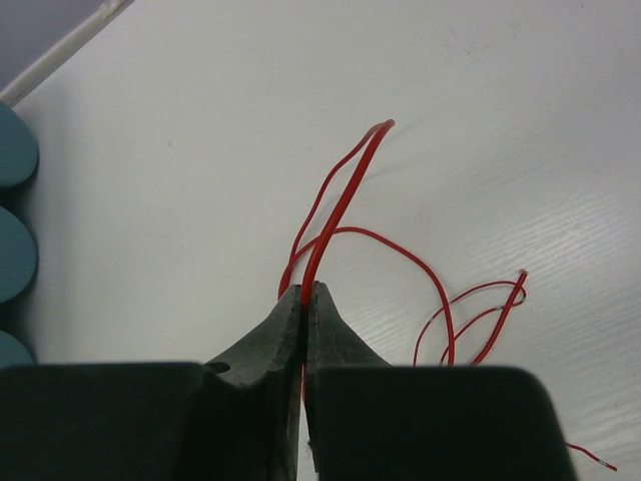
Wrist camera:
What distance separates the spot at x=404, y=213 from the camera in mm?
262 millimetres.
Estimate depth: the spot at x=381, y=114. Answer in mm.
282 millimetres.
How much greater is the camera distance to the spot at x=183, y=276 than to the spot at x=530, y=242 in mm?
94 millimetres.
Determine whether the spot at x=432, y=283 is located at a distance greater than 130 millimetres from the camera. (yes/no)
Yes.
How much distance separates the camera from the spot at x=269, y=296 in mm?
289 millimetres.
Say whether the spot at x=613, y=172 is located less than 120 millimetres from the camera that shot this. (yes/no)
No.
Estimate the true distance between the spot at x=381, y=114 and the spot at x=432, y=283. Answer in mm.
125 millimetres.
